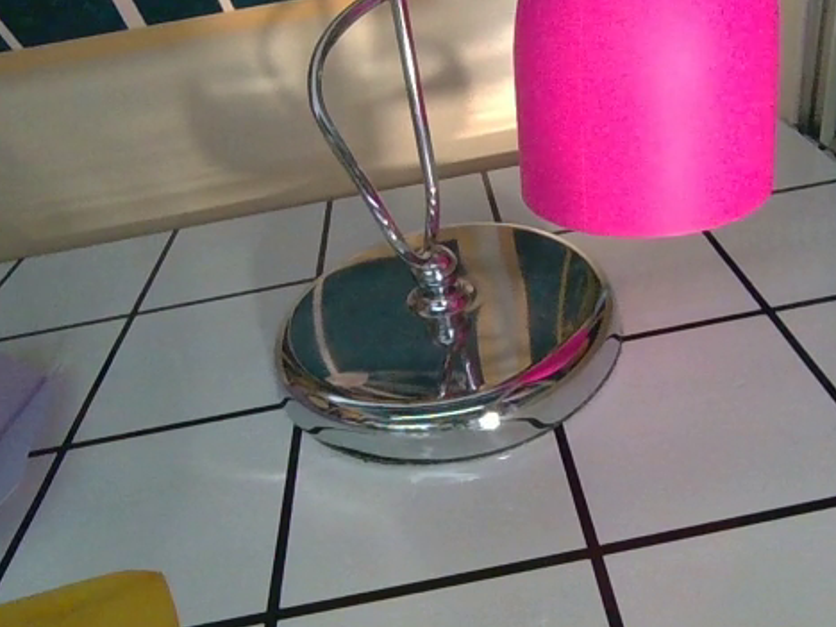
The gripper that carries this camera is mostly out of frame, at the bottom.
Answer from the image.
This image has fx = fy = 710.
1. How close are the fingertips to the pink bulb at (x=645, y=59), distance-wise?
I estimate 150 mm.
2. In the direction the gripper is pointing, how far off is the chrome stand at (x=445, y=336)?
Estimated 184 mm.
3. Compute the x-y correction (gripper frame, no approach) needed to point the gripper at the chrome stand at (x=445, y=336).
The sideways and vertical offset from the gripper's axis to the chrome stand at (x=445, y=336) is 25 mm left and 50 mm down.
